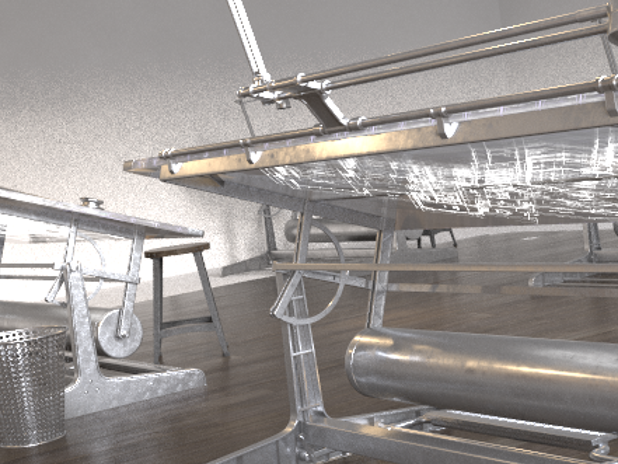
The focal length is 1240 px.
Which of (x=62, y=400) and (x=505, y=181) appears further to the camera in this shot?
(x=62, y=400)

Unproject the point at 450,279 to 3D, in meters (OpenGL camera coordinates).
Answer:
(0.86, -0.29, -7.54)

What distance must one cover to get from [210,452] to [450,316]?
7.87 feet

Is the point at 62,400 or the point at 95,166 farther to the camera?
the point at 95,166

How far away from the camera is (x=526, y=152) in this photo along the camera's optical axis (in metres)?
2.37

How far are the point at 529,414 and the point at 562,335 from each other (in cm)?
222

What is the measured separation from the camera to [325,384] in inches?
184

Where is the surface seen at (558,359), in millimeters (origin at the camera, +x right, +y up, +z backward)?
(560, -286, -2785)

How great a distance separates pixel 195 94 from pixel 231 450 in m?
7.20

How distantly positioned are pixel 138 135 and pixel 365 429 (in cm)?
747

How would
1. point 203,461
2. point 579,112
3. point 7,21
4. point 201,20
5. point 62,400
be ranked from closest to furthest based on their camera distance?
1. point 579,112
2. point 203,461
3. point 62,400
4. point 7,21
5. point 201,20

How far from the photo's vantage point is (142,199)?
34.2 feet

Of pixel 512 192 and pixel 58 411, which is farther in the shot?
pixel 58 411

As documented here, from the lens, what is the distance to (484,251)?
8.98m

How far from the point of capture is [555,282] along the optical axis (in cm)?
668

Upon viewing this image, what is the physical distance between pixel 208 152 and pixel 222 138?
797cm

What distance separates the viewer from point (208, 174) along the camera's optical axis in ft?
9.66

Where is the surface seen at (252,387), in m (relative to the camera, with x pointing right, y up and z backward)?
(-0.22, -0.60, -4.82)

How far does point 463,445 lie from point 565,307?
298 centimetres

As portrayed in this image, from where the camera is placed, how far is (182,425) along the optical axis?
428 centimetres

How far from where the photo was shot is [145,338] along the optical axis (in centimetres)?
669

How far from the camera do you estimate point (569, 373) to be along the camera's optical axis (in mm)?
2735

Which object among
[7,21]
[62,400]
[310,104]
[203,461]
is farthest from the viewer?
[7,21]
